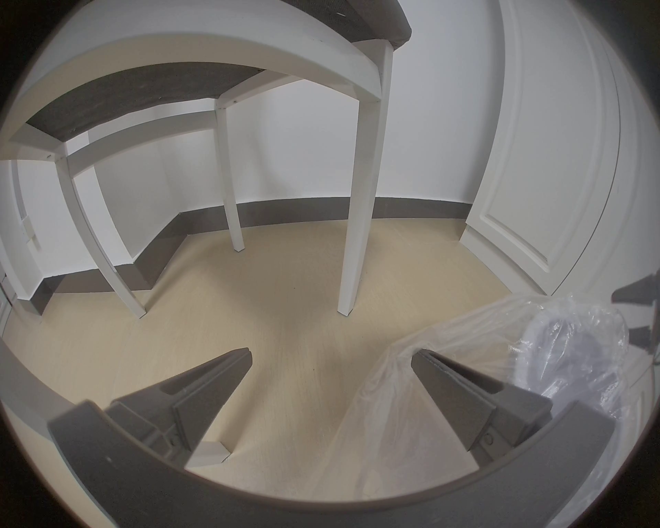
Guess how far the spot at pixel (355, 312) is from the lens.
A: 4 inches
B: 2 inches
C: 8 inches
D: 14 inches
D
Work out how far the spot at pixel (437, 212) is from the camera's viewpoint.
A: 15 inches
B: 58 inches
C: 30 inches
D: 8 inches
C
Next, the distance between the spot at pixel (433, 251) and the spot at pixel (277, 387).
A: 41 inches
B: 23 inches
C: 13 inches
B
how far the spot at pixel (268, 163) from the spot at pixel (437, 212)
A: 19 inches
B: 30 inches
B
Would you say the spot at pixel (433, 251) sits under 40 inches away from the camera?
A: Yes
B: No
A
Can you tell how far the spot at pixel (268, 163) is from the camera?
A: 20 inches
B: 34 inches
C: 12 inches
A
